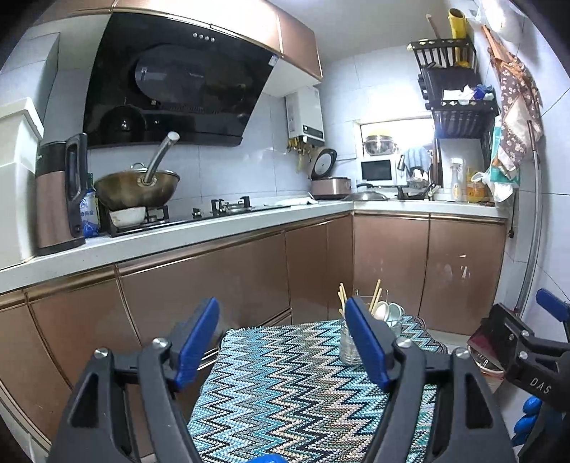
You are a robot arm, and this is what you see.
Prompt: What's the camera's distance to point [169, 180]?
Response: ~0.633 m

Prompt: Does point [381, 266] lie farther from the camera than point [243, 375]?
Response: Yes

Prompt: Point [320, 127] — depth?
Response: ~1.677 m

Prompt: Quick one: point [209, 197] nearer the lens than point [270, 327]?
Response: No

Prompt: From where this photo was taken, how far away is point [325, 119]?
Response: ~1.791 m

